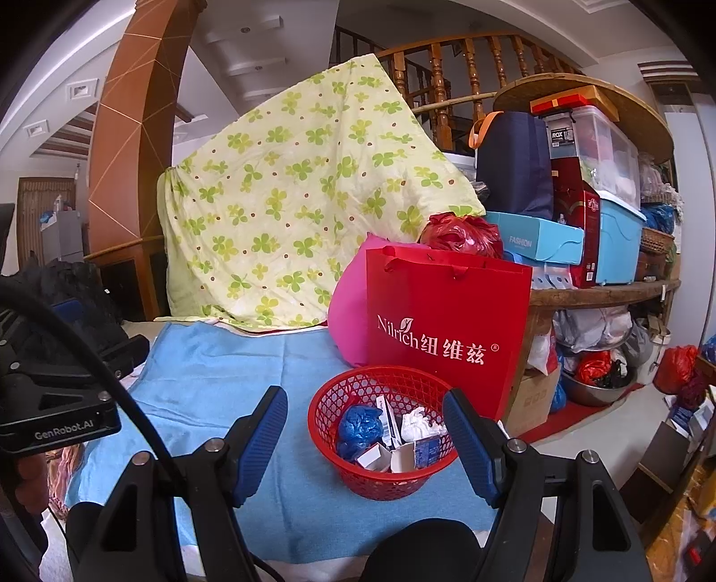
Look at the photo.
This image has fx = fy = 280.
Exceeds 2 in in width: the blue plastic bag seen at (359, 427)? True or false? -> True
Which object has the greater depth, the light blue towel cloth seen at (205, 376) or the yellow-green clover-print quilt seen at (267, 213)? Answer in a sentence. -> Between the yellow-green clover-print quilt seen at (267, 213) and the light blue towel cloth seen at (205, 376), the one that lies farther from the camera is the yellow-green clover-print quilt.
